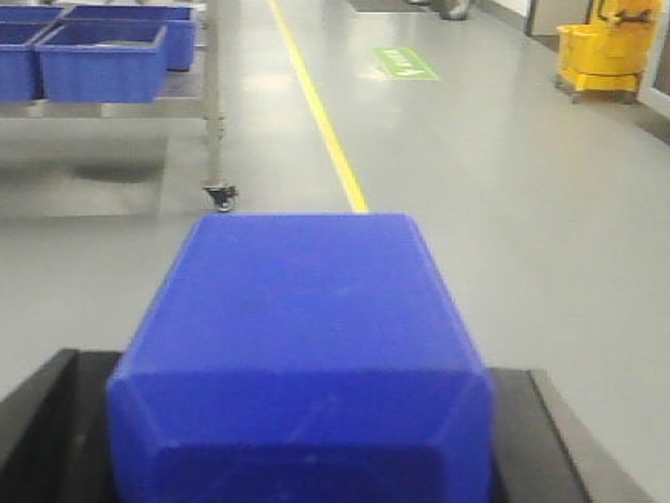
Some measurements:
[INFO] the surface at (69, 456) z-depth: 9 cm
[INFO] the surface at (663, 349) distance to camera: 196 cm
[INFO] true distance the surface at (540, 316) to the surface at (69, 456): 206 cm
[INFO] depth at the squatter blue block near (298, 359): 9 cm
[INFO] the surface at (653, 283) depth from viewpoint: 227 cm
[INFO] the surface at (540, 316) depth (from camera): 207 cm
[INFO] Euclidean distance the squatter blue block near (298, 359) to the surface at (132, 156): 304 cm
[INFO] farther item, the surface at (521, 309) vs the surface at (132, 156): the surface at (132, 156)
